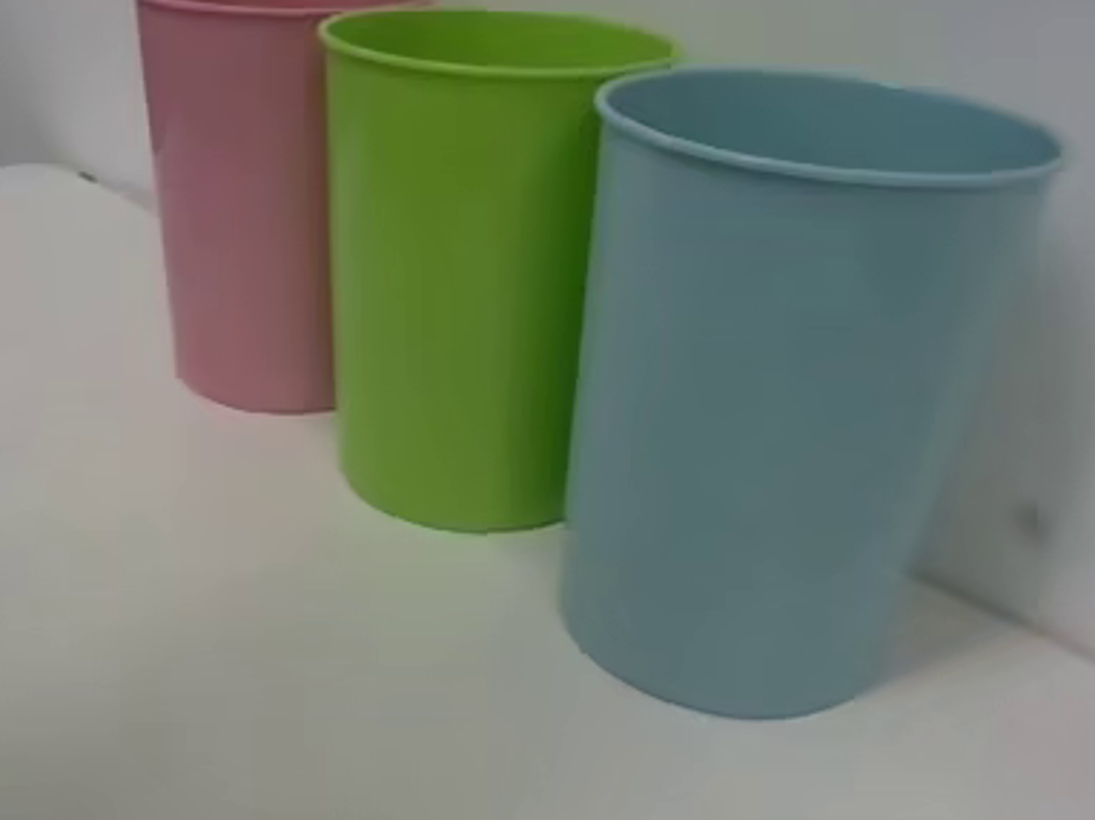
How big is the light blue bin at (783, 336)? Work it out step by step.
Actual size ≈ 26.5 cm
Edge pixels: (784, 716), (834, 78)
Size in the image = √((834 − 784)² + (716 − 78)²) = 640 px
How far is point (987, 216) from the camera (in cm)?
34.8
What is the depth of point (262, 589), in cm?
53.1
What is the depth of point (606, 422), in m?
0.44
